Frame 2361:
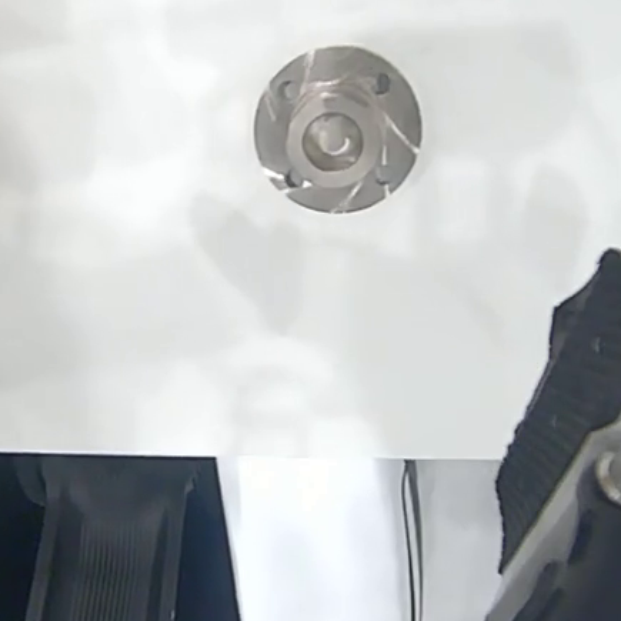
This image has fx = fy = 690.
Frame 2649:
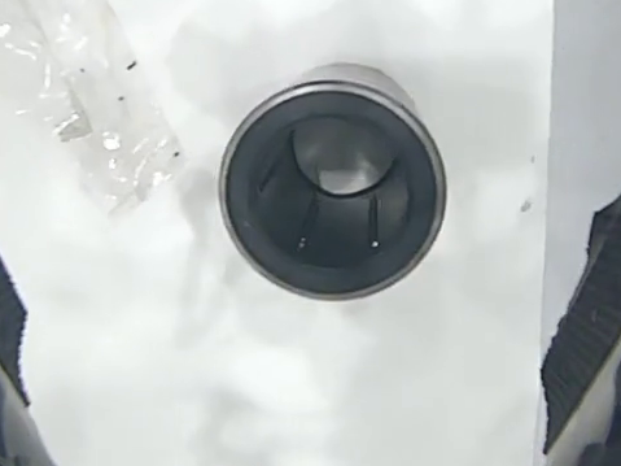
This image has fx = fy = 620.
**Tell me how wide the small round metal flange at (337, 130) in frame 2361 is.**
I'd put it at 5.8cm.

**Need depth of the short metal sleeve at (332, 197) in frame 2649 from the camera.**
I'd estimate 15.1cm.

